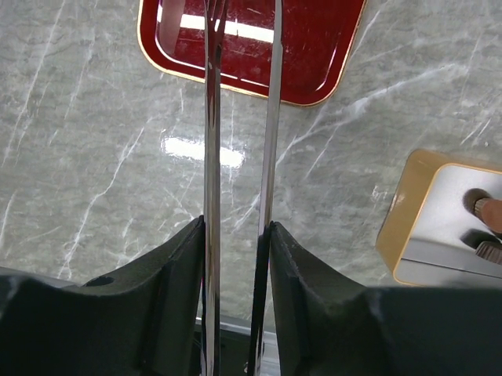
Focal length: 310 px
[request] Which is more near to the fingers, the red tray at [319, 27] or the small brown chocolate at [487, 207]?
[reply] red tray
